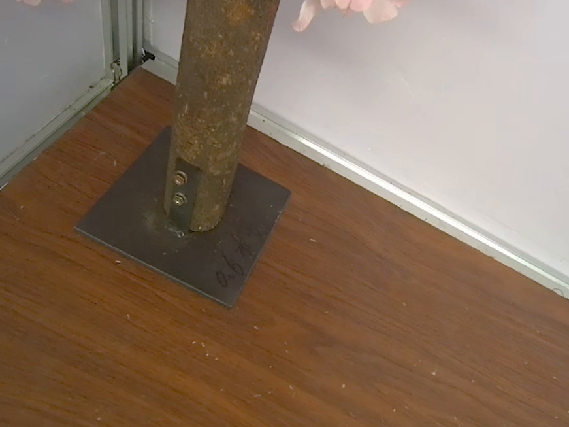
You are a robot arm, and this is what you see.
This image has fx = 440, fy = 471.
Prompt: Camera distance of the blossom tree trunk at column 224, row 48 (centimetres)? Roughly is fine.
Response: approx. 27 centimetres

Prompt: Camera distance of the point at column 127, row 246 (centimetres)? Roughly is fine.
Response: approx. 38 centimetres

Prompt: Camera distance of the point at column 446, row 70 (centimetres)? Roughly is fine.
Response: approx. 43 centimetres

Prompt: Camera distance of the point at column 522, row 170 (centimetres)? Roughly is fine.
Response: approx. 46 centimetres

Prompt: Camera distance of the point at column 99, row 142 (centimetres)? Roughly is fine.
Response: approx. 45 centimetres

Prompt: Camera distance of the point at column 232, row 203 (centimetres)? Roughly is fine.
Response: approx. 44 centimetres

